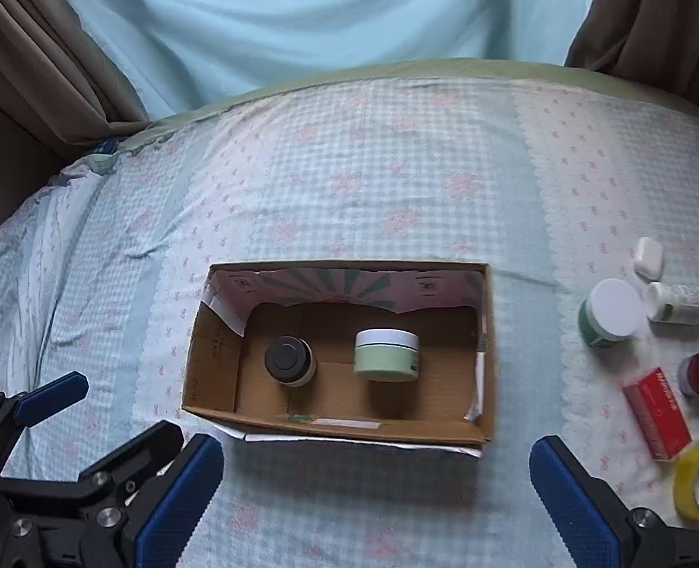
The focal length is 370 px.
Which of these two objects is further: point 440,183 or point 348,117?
point 348,117

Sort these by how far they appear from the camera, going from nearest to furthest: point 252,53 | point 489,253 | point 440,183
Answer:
point 489,253, point 440,183, point 252,53

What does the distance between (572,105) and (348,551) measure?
2.486 ft

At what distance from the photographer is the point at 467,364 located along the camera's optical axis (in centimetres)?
38.3

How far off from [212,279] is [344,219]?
0.661 feet

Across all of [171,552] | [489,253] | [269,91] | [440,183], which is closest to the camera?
[171,552]

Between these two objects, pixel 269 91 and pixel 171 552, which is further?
pixel 269 91

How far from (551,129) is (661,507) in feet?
1.870

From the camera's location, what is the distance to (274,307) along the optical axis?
0.475m

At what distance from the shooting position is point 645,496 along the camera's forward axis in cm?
25.5

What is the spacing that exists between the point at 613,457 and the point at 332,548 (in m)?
0.338

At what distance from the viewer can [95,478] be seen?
0.090 metres

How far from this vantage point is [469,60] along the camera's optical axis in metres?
0.618

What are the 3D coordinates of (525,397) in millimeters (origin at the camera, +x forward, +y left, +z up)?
(356, -195, -122)

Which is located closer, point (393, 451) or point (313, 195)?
point (393, 451)

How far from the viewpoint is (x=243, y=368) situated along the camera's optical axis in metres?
0.451

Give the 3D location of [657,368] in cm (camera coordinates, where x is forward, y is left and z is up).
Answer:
(28.6, -33.8, -7.9)

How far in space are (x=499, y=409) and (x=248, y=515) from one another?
32.7 centimetres

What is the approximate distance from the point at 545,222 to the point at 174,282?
567 mm

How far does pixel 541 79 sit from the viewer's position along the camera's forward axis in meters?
0.539

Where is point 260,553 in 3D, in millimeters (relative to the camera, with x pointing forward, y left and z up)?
(340, 115, -317)

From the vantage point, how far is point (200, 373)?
1.250 ft

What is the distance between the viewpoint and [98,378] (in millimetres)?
529
